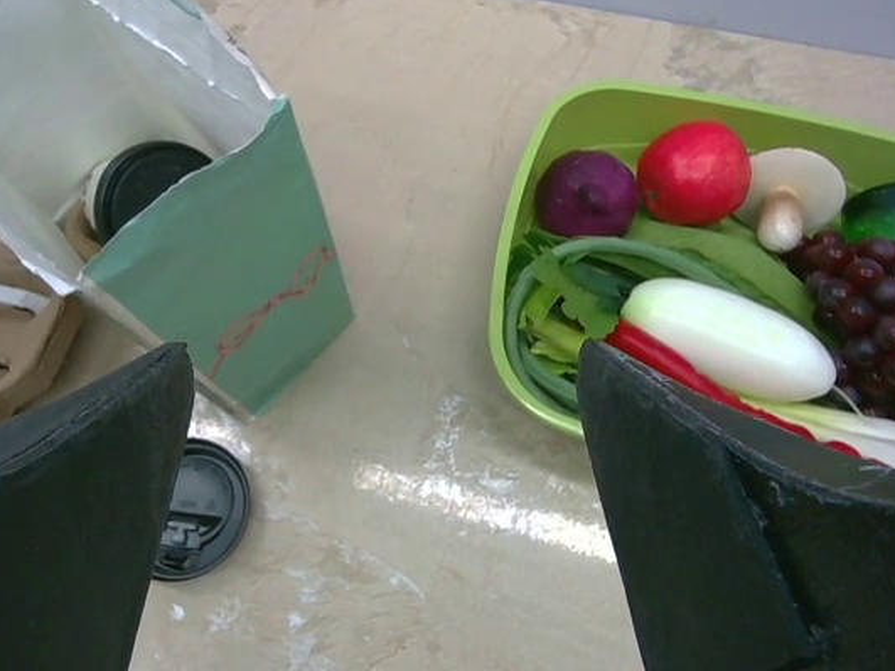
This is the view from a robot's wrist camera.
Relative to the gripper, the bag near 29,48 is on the left.
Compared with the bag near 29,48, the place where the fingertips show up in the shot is lower.
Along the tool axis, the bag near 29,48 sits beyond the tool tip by 0.273 m.
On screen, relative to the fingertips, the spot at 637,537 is lower.
